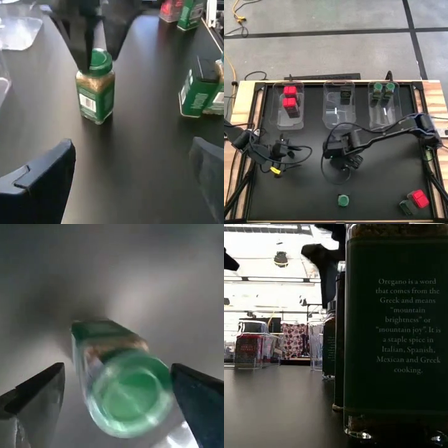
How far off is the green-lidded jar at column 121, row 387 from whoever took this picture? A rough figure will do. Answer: Estimated at 4 inches.
